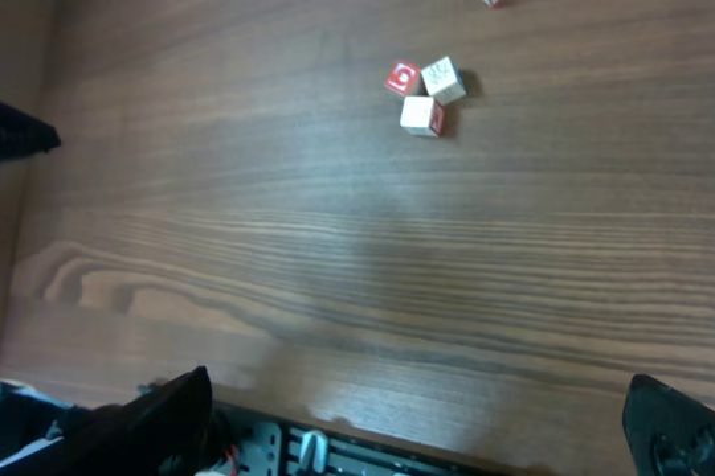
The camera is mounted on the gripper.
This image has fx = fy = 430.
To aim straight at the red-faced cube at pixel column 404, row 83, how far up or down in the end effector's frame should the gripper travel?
1.3 in up
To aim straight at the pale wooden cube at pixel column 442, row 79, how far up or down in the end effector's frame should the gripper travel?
1.5 in up
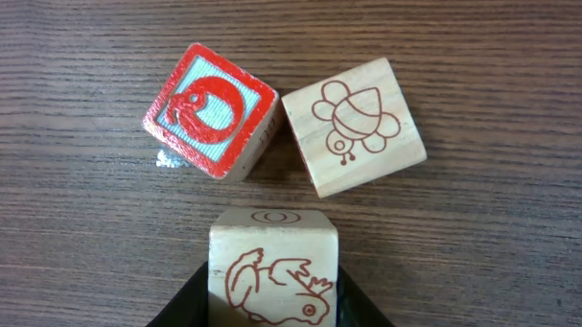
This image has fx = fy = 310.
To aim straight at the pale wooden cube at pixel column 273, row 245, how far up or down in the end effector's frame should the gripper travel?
0.9 in up
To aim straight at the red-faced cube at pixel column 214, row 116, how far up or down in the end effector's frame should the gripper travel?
1.8 in up
